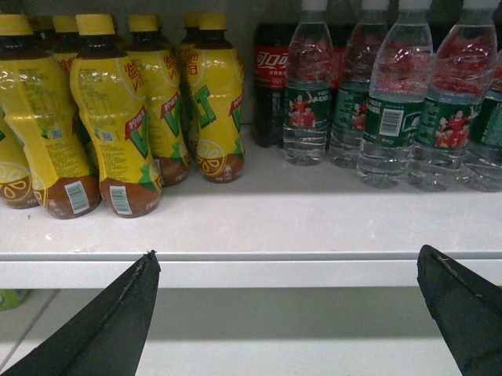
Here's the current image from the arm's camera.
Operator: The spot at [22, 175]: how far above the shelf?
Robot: 0.04 m.
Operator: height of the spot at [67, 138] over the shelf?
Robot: 0.09 m.
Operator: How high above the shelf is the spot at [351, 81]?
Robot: 0.12 m.
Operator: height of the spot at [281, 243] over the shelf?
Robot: 0.00 m.
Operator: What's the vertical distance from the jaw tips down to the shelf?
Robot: 0.14 m.
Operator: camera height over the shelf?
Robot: 0.21 m.
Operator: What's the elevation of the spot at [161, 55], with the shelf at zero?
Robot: 0.16 m.
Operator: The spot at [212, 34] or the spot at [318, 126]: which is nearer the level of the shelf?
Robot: The spot at [318, 126].
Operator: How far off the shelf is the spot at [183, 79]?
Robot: 0.13 m.
